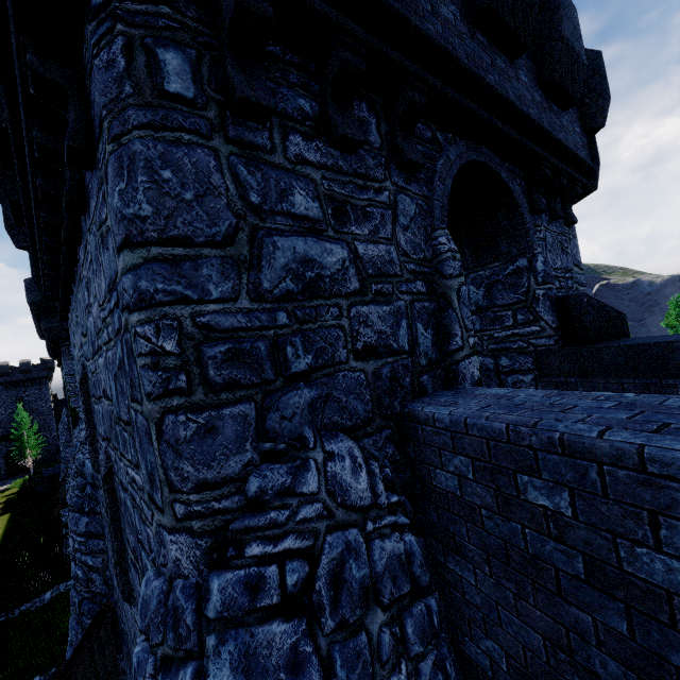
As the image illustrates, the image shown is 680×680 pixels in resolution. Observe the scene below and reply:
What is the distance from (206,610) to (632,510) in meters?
2.47

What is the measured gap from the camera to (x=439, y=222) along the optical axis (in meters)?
4.31

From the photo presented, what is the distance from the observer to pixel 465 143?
16.3ft

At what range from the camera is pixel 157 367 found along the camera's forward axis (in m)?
2.33

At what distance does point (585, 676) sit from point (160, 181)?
4.15 meters

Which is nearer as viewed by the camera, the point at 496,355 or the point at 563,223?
the point at 496,355

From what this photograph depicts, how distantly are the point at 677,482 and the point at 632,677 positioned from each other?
119cm

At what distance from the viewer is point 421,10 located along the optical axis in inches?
150

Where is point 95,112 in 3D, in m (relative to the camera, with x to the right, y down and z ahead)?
(-1.93, -1.80, 2.68)

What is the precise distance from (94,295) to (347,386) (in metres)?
3.35

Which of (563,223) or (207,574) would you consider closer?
(207,574)

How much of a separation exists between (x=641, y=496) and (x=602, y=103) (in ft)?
33.0

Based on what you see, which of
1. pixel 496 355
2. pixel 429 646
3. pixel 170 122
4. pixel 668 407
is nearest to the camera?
pixel 668 407

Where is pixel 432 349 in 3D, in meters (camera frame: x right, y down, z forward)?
(1.09, 0.11, 3.97)

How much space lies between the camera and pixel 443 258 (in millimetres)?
4109

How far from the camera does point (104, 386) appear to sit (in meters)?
4.34

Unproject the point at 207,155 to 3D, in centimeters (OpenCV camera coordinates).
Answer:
(-97, -135, 250)

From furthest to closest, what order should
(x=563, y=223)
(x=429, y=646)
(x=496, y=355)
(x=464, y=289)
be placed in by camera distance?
1. (x=563, y=223)
2. (x=496, y=355)
3. (x=464, y=289)
4. (x=429, y=646)

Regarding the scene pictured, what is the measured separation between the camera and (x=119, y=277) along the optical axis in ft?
8.81

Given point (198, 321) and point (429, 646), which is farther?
point (429, 646)

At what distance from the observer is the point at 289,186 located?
2938mm

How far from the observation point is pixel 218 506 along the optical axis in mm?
2295

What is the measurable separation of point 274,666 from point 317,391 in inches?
67.3
